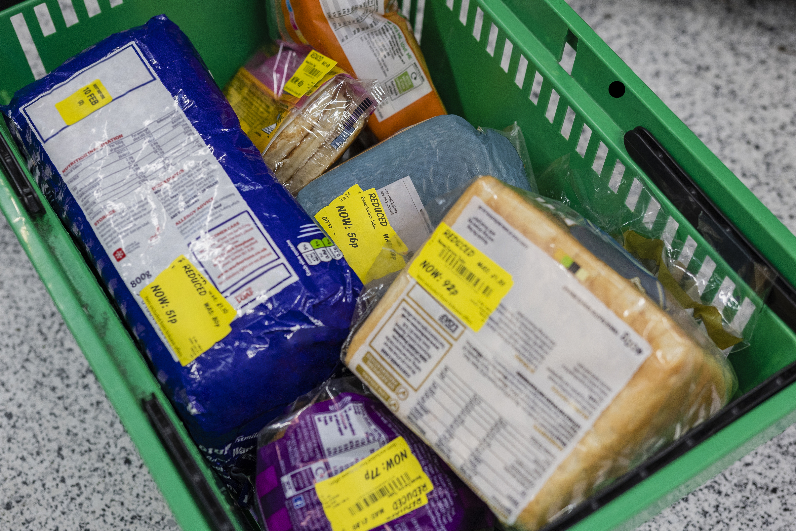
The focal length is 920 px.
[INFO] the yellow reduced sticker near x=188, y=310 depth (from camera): 65 cm
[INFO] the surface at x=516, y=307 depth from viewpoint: 60 cm
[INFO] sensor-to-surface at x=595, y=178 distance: 75 cm
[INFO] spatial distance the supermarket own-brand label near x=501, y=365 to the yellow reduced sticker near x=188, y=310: 22 cm
